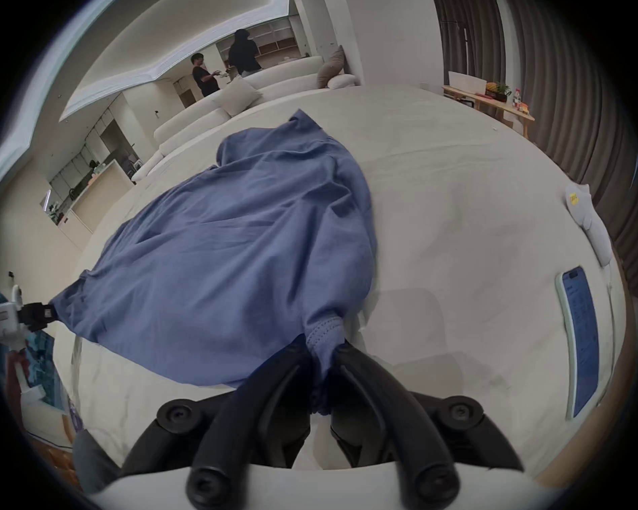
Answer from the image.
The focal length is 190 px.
How far into the scene is the surface at 447,172, counting from the camera? Reply in plain English.
Answer: The surface at 447,172 lies at roughly 17.1 centimeters from the camera.
Calculate the distance from the surface at 446,112 to the surface at 403,311. Reply in plain English.
Answer: The real-world distance between the surface at 446,112 and the surface at 403,311 is approximately 45.9 centimeters.
how far behind the surface at 297,210, depth-wise, is the surface at 453,157? Reply in plain English.
Answer: Subtracting the depth of the surface at 297,210 from that of the surface at 453,157 gives 3.1 centimeters.
what is distance between the surface at 453,157 and the surface at 284,287
Reply in plain English.
Answer: The estimated distance from the surface at 284,287 to the surface at 453,157 is 24.9 centimeters.
At what distance from the camera does the surface at 284,287 appear? Reply in plain English.
Answer: The distance from the camera to the surface at 284,287 is 12.3 centimeters.
Depth check: which is nearer the camera, the surface at 403,311 or the surface at 364,134? Reply in plain English.
Answer: For the surface at 403,311 versus the surface at 364,134, closer to the camera is the surface at 403,311.
Give me the range from the camera to the surface at 446,112. Reply in plain English.
Answer: The distance from the camera to the surface at 446,112 comes out to 28.5 centimeters.
Distance from the surface at 297,210 to the surface at 364,134? Reply in plain English.
Answer: The real-world distance between the surface at 364,134 and the surface at 297,210 is approximately 19.8 centimeters.
